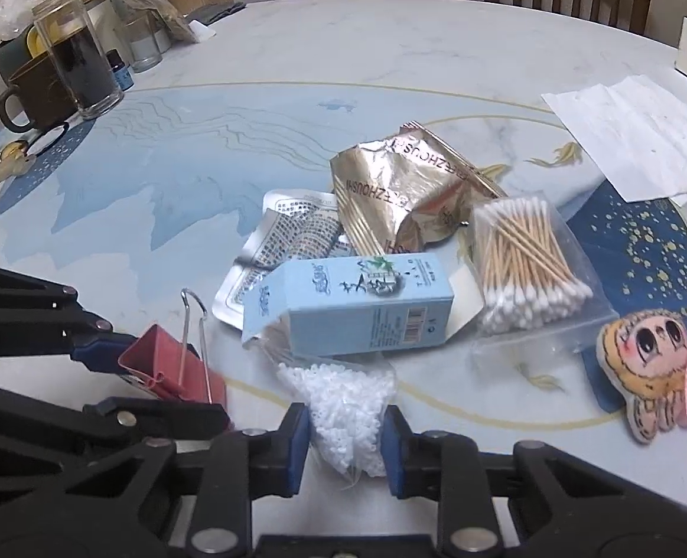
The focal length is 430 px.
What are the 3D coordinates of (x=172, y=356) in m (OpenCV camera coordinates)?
(-0.069, 0.030, 0.165)

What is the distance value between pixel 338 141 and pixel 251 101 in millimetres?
127

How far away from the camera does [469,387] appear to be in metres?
0.19

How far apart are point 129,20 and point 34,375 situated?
521mm

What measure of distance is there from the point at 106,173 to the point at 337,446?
1.153ft

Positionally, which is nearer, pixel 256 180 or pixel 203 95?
pixel 256 180

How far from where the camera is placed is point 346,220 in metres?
0.24

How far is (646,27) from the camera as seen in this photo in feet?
2.67

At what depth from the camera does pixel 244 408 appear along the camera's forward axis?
0.20 meters

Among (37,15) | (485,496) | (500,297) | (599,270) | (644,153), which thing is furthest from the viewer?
(37,15)

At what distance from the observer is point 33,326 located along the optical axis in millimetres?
144

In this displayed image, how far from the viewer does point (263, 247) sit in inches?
8.79

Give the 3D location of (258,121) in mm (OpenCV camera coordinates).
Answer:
(-73, -137, 360)

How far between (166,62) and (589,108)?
0.53 metres

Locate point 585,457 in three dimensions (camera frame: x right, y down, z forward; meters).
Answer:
(0.103, 0.074, 0.156)

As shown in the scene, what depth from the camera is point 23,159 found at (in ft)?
1.43

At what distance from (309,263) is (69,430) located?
0.10 metres

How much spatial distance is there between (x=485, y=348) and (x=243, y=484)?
143 mm

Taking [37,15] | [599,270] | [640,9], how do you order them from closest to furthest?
[599,270], [37,15], [640,9]

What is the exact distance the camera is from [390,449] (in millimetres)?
112

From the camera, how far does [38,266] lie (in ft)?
0.98

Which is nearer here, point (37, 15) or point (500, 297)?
point (500, 297)

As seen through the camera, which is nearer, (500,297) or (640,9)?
(500,297)
